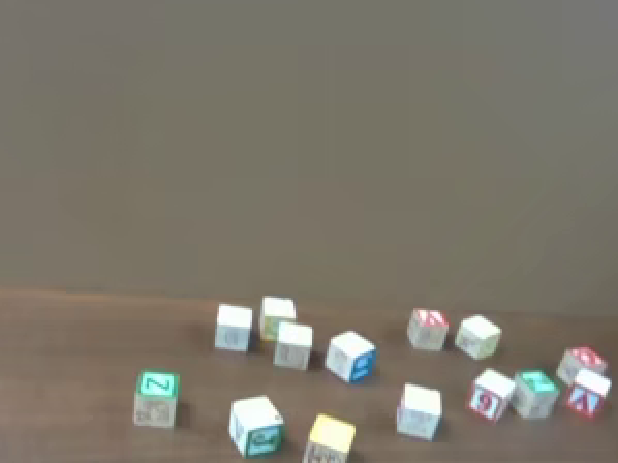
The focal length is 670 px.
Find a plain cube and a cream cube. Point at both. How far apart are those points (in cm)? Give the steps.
Plain cube: pixel (253, 420), depth: about 49.4 cm
Cream cube: pixel (478, 333), depth: about 66.0 cm
Gap across the image: about 21.6 cm
Depth gap = 66.0 - 49.4 = 16.6 cm
Straight-line distance = sqrt(gap across the image^2 + depth gap^2) = sqrt(21.6^2 + 16.6^2) = 27.2 cm
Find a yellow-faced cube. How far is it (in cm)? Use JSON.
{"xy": [331, 430], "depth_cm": 49.5}
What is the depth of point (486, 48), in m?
0.60
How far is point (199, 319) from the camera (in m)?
0.65
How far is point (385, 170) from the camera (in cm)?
64.5
